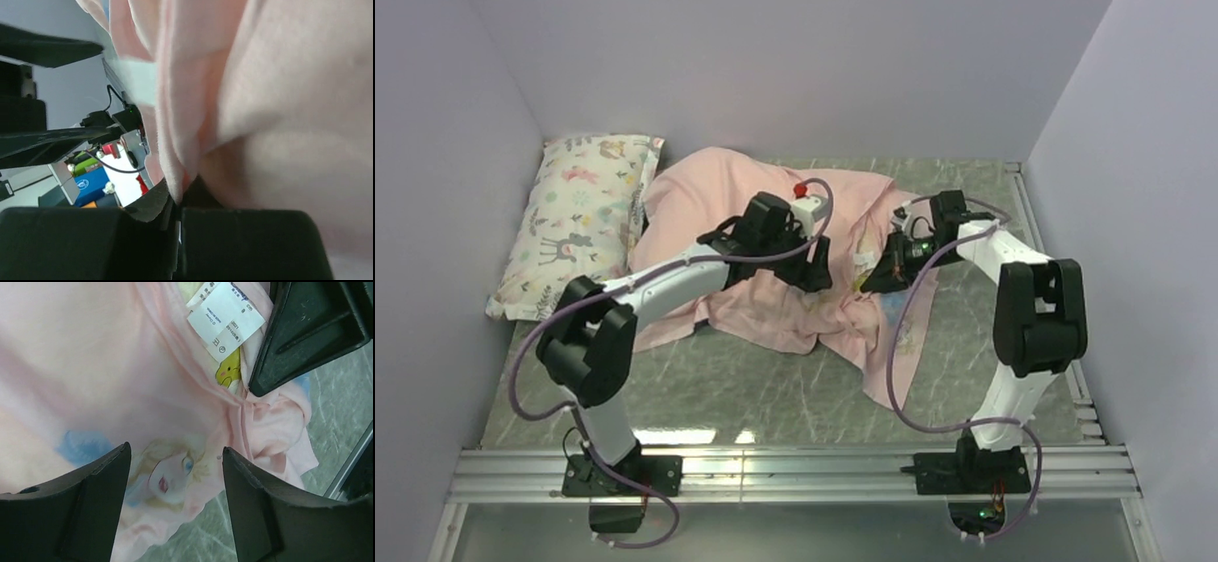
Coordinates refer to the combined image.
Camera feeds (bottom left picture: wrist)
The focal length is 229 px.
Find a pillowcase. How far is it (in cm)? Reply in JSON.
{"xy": [88, 369], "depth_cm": 16.8}
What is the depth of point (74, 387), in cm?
16.3
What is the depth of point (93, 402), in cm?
16.8
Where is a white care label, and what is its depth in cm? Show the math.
Location: (224, 317)
Edges: (199, 334), (244, 294)
Apparent size = √((244 - 199)² + (334 - 294)²) = 60 px
Physical size ≈ 4.0 cm
Distance from the camera = focal length · physical size / apparent size = 229 · 4.0 / 60 = 15.3 cm
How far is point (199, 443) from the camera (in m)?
0.19
